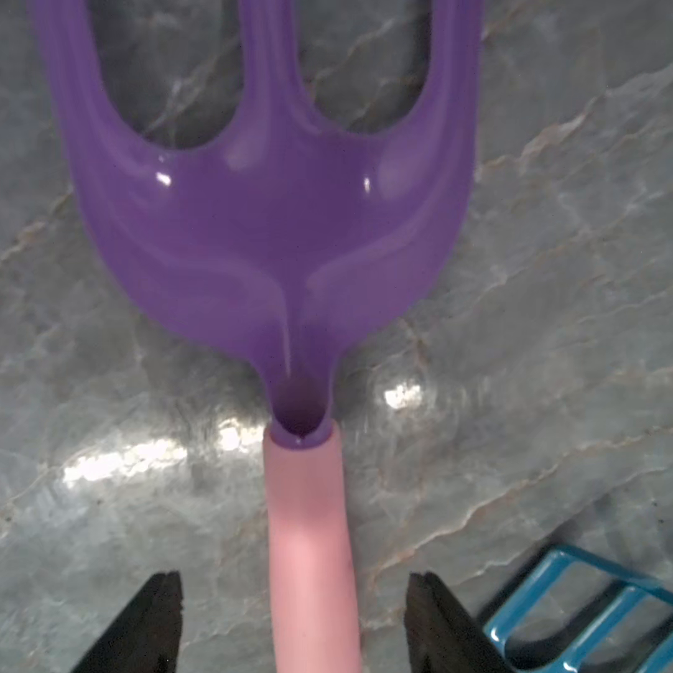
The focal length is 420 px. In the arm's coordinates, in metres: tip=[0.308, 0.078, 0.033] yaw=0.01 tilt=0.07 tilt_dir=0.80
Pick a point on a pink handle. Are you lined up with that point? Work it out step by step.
Pink handle: pixel (311, 573)
Going straight down, the gripper lands at: (291, 589)
Gap right in the image ≈ 0.005 m
Gap up in the image ≈ 0.005 m
Image right, in the arm's axes = (cos(yaw), sin(yaw)) = (cos(0.01), sin(0.01)) = (1.000, 0.010)
Image up, in the arm's axes = (-sin(yaw), cos(yaw)) = (-0.010, 1.000)
Move = gap right × image right + gap up × image up = 0.005 × (1.000, 0.010) + 0.005 × (-0.010, 1.000) = (0.005, 0.005) m
New position = tip + move = (0.308, 0.078) + (0.005, 0.005) = (0.313, 0.083) m
Distance to move = √(0.005² + 0.005²) = 0.007 m
Lined up (within 0.02 m)? 0.007 < 0.02, so yes
